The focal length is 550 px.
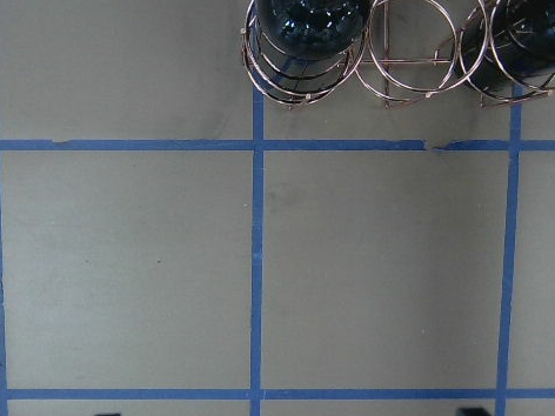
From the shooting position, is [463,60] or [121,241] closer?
[463,60]

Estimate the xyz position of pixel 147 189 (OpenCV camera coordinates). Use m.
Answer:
(-0.122, -0.017, 0.506)

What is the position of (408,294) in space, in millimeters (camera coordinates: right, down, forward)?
(125, 83, 530)

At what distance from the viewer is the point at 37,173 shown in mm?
498

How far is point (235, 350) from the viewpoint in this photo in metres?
0.523

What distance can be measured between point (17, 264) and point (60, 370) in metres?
0.110

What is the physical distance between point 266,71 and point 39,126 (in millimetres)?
217

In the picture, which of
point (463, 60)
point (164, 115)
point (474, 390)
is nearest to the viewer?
point (463, 60)

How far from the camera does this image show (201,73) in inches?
19.75

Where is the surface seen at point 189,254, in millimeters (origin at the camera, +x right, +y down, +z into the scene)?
(-83, 44, 513)

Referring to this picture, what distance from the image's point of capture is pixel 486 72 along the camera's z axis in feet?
1.498

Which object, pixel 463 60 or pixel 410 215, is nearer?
pixel 463 60

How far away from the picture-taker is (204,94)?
503 mm

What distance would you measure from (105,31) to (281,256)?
26.3 cm

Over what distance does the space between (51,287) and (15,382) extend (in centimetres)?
10.1

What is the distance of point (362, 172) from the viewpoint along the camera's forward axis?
1.701 feet

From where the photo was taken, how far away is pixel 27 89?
0.492 m

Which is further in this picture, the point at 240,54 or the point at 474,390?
the point at 474,390

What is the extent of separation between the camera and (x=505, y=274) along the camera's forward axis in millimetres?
534

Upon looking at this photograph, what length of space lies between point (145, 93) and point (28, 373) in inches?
11.45

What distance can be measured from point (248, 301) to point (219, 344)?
51 mm

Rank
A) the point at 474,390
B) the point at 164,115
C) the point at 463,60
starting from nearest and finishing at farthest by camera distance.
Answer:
the point at 463,60 → the point at 164,115 → the point at 474,390

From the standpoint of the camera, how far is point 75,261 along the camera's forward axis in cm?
50.7
